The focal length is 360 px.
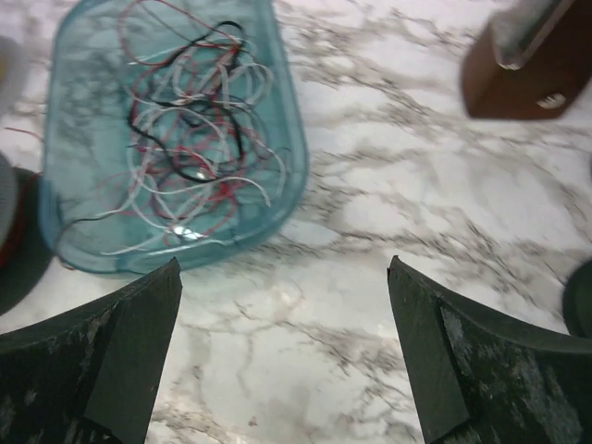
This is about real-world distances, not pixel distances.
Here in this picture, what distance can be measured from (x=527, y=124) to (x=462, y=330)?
0.40 meters

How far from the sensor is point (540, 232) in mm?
351

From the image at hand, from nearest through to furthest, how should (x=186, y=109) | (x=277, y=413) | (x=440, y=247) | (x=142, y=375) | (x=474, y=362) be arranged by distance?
(x=474, y=362)
(x=142, y=375)
(x=277, y=413)
(x=440, y=247)
(x=186, y=109)

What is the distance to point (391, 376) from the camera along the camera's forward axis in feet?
1.05

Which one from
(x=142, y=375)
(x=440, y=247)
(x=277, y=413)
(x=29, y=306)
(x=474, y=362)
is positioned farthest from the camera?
(x=29, y=306)

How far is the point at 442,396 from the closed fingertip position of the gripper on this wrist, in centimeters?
7.4

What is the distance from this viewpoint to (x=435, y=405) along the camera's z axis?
0.10m

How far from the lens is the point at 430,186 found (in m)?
0.38

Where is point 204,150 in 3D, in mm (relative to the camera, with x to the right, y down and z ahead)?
(-110, -87, 426)

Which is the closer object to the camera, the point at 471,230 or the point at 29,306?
the point at 471,230

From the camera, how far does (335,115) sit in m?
0.43

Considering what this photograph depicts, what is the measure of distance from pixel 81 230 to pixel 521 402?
45.5 cm

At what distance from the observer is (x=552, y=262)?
340mm

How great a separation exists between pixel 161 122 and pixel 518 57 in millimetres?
397

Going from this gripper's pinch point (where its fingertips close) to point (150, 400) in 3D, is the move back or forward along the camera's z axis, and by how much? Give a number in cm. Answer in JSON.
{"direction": "back", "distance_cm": 3.1}

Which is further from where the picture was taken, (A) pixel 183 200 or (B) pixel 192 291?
(A) pixel 183 200

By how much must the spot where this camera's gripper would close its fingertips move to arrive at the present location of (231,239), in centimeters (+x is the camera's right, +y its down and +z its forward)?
(-4.8, -0.7, 14.8)

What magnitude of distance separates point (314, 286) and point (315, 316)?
2.9cm

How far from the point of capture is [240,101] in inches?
17.68

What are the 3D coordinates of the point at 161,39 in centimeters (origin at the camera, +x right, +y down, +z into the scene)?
(-19.3, -25.9, 50.5)

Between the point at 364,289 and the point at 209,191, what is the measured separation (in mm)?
198

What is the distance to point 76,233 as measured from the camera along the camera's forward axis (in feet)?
1.36

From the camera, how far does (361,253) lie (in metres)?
0.36

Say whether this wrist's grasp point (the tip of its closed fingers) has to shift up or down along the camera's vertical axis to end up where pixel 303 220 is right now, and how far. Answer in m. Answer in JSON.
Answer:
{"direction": "up", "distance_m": 0.023}

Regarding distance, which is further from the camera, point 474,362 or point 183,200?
point 183,200

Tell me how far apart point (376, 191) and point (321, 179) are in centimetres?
6.0

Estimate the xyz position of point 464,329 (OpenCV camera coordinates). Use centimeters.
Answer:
(3.8, 2.4, 8.2)
